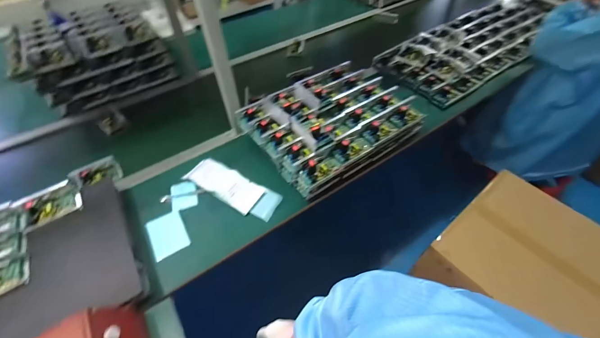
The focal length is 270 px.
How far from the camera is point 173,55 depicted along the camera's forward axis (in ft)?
3.84

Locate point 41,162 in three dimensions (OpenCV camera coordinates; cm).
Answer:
(-108.1, -2.5, 114.3)

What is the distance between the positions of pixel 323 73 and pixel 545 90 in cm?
96.4

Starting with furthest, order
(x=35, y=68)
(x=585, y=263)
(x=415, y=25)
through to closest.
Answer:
(x=415, y=25)
(x=35, y=68)
(x=585, y=263)

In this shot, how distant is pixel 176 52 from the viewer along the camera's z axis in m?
1.16

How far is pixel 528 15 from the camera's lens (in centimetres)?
140.2

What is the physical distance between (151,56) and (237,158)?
1.924ft

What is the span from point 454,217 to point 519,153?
73.0 cm

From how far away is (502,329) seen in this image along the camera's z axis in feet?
0.55

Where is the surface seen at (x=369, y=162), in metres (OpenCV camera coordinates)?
(0.236, -0.024, 0.926)

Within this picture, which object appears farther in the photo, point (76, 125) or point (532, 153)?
point (532, 153)

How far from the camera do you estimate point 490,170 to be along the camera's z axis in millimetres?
1439

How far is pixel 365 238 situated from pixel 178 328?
59.8 cm

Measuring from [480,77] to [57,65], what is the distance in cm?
164.3

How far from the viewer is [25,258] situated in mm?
672

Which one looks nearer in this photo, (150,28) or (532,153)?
(150,28)

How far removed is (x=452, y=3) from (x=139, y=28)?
6.239 feet

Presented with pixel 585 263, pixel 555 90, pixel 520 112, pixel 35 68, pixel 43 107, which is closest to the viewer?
pixel 585 263

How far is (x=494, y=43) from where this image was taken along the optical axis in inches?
52.47

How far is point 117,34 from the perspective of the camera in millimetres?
998

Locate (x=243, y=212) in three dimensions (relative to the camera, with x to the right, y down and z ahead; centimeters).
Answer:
(-16.7, 13.1, 81.6)

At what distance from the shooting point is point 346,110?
91.6cm
